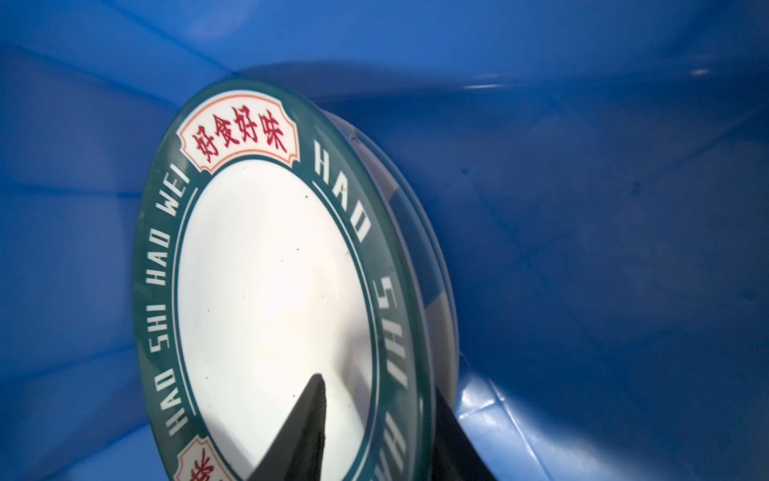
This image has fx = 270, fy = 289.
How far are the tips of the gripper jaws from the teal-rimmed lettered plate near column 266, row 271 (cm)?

7.0

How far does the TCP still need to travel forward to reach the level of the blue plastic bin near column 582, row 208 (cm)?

2.0

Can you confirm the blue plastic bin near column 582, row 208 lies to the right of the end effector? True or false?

true

